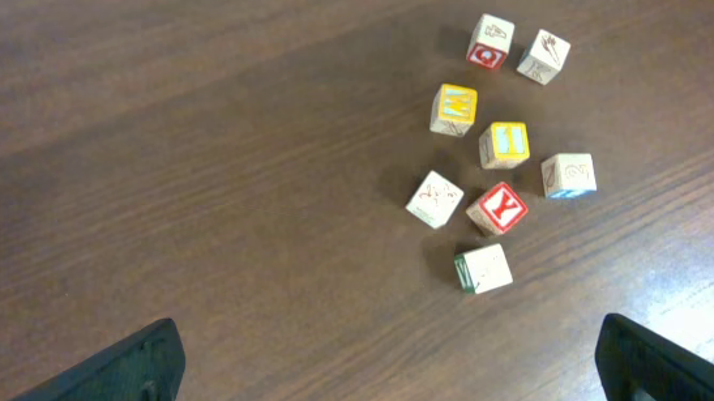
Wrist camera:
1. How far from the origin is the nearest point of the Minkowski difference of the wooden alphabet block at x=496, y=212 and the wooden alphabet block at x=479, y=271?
~0.4 inches.
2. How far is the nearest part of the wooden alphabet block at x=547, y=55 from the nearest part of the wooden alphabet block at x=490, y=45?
~0.6 inches.
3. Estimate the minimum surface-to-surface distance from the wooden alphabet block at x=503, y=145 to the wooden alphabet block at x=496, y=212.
~0.8 inches.
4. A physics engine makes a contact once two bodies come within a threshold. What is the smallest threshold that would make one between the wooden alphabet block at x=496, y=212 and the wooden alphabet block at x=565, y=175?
~1.4 inches.
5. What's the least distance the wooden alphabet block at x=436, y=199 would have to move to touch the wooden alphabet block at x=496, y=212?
~0.4 inches.
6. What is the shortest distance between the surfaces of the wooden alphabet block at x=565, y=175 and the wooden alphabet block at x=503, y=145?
~0.9 inches.
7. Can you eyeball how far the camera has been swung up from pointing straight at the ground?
~13°.
